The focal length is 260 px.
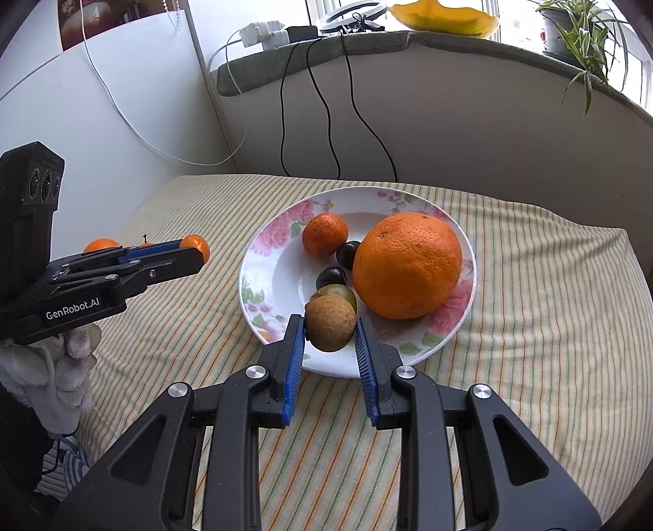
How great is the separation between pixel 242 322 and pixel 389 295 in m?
0.126

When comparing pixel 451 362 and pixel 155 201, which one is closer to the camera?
pixel 451 362

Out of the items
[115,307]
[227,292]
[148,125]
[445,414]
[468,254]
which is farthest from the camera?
[148,125]

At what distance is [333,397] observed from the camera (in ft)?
0.483

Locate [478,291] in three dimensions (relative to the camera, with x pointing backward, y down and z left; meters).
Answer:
(-0.180, 0.022, -0.123)

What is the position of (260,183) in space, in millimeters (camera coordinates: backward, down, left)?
(-346, -117, 95)

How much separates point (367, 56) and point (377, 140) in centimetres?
15.9

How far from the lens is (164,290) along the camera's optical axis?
0.801 feet

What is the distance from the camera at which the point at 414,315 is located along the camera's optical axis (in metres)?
0.144

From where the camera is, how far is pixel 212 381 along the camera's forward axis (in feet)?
0.543

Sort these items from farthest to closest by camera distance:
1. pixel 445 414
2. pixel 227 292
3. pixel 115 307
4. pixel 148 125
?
pixel 148 125 → pixel 227 292 → pixel 115 307 → pixel 445 414

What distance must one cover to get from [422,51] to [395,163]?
0.222 metres

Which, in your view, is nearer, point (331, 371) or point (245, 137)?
point (331, 371)

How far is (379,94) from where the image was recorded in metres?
0.343

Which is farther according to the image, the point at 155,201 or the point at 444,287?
the point at 155,201

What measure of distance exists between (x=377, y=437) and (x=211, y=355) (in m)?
0.138

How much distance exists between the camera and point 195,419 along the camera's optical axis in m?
0.063

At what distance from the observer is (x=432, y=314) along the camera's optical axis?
6.02 inches

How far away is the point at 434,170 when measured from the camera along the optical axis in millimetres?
415

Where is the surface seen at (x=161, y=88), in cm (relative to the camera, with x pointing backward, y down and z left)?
(-35.6, -36.8, 34.8)

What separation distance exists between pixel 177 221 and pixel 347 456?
362 mm

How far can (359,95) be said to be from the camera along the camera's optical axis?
0.354m

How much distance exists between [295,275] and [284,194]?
147 millimetres
